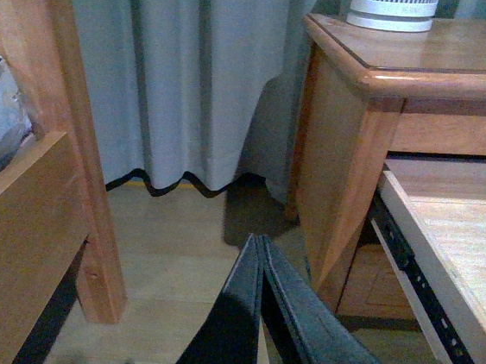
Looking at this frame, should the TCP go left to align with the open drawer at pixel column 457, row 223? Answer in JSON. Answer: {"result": false}
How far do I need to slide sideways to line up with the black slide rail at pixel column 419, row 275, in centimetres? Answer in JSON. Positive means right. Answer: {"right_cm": 15.9}
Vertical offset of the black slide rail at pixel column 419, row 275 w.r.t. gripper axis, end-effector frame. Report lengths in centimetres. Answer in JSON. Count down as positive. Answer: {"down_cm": 15.2}
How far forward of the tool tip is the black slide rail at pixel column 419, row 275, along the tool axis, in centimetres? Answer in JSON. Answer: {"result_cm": 13.4}
